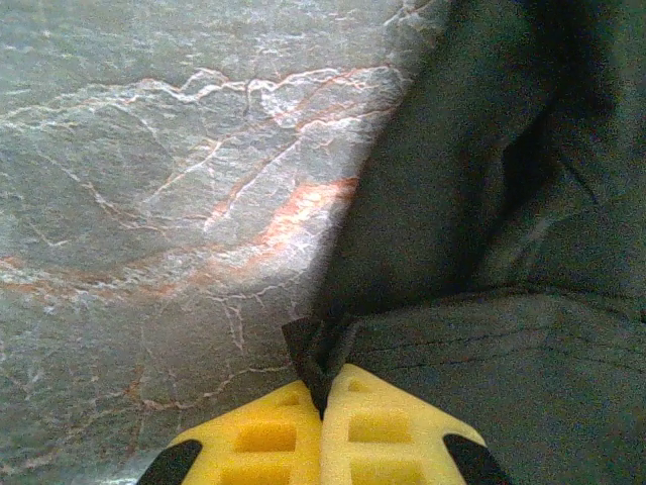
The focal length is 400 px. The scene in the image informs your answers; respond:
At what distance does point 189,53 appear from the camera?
8.1 cm

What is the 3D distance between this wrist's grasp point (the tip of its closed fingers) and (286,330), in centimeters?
1.7

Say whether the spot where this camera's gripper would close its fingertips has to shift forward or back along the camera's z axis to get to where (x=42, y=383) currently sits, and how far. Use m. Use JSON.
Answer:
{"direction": "back", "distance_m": 0.017}

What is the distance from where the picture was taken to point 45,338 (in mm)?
76

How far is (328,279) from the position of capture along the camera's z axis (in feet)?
0.34

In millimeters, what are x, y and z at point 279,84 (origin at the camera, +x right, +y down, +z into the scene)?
(-9, -37, 91)

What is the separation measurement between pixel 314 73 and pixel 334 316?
0.06m

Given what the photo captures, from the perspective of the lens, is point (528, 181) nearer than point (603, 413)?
Yes

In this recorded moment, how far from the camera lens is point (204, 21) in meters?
0.08

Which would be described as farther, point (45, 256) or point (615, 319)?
point (615, 319)

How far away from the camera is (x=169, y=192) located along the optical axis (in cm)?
8.3

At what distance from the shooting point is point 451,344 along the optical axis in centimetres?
11.3

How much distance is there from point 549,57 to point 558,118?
0.057 feet

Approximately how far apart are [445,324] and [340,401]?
4.8cm

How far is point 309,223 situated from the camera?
0.328ft

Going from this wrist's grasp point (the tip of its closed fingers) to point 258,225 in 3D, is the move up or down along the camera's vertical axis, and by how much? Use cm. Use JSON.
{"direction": "up", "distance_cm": 3.9}

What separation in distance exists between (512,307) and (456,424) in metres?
0.07

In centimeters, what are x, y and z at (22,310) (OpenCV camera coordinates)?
(-5.5, 1.3, 7.4)

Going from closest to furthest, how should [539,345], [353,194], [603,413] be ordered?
[353,194]
[539,345]
[603,413]

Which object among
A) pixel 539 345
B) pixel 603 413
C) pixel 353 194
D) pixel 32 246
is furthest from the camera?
pixel 603 413

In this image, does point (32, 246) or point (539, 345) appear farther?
point (539, 345)

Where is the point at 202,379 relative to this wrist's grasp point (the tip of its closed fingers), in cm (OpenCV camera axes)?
(-2.8, -0.3, -0.1)

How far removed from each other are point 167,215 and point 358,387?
54 millimetres

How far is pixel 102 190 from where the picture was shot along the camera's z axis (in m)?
0.08

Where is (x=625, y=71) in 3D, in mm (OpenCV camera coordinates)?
(80, -45, 103)

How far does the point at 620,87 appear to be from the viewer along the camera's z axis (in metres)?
0.10
